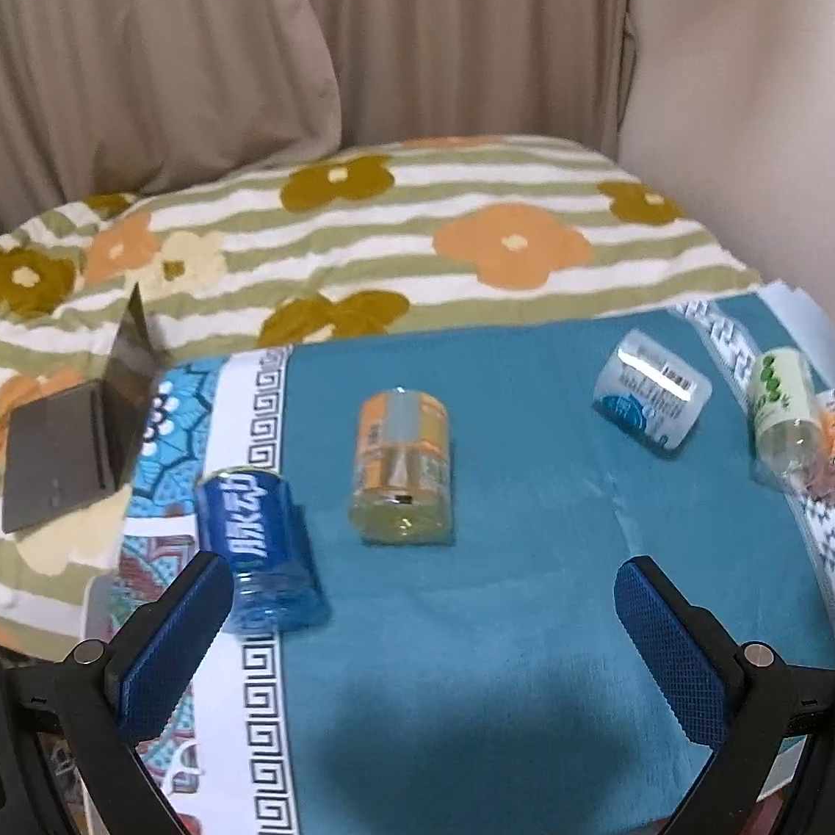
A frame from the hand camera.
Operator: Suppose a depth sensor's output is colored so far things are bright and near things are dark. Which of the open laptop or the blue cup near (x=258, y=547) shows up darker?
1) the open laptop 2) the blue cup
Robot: 2)
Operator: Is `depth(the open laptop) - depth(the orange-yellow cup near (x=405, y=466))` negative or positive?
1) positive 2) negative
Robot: 1)
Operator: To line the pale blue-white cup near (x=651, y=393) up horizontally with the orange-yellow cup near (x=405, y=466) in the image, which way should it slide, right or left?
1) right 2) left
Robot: 2)
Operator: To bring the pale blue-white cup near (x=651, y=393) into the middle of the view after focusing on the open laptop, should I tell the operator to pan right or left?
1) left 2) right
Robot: 2)
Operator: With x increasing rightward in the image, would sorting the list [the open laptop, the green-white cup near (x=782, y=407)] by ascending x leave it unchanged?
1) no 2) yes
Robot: 2)
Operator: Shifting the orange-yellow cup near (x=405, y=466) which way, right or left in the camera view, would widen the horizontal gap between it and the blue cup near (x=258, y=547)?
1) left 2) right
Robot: 2)
